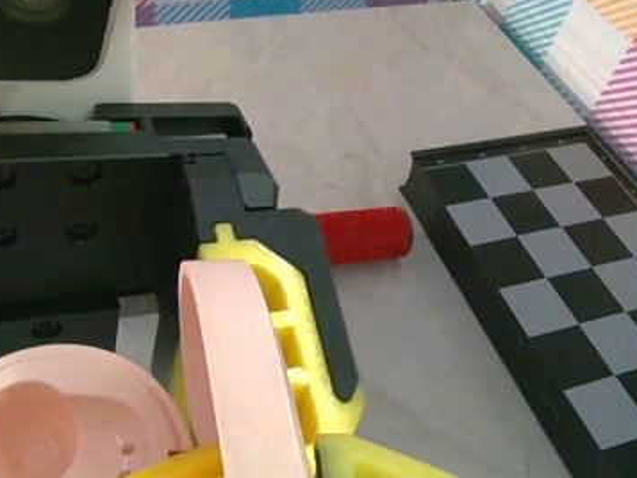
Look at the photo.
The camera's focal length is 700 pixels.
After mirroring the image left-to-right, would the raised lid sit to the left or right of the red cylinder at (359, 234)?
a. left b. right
b
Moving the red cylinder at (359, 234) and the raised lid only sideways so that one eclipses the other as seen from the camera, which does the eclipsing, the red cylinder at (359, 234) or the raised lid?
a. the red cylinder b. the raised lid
b
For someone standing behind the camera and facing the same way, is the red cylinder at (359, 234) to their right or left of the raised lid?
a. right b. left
a
